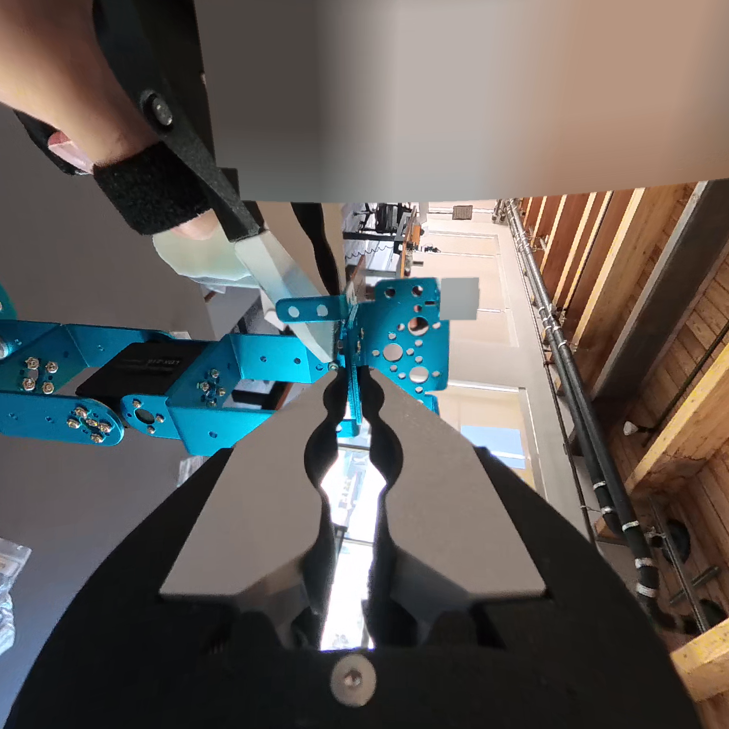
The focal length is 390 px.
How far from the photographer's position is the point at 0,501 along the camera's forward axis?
0.307m

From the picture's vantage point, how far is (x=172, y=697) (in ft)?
0.143

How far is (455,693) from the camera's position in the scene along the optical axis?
1.76 inches

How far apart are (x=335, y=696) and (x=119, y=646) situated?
0.033m

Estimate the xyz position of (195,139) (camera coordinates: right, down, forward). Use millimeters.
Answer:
(-45, -57, 110)

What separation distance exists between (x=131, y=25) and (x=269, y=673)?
5.26 inches

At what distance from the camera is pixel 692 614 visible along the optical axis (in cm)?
254.4

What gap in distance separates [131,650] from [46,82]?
14.5cm

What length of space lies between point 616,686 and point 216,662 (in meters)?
0.053

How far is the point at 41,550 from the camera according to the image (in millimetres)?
342

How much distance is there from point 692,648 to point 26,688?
3.330 meters

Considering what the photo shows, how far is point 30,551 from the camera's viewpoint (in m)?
0.330

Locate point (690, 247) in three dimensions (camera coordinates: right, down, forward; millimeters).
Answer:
(2343, -803, 3001)

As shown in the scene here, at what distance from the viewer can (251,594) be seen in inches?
2.37

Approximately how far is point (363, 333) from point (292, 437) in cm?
7.1

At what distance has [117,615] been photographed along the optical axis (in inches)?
2.22

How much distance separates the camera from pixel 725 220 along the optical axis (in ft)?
9.434

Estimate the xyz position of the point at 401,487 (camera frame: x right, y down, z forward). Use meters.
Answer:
(0.008, 0.027, 0.082)
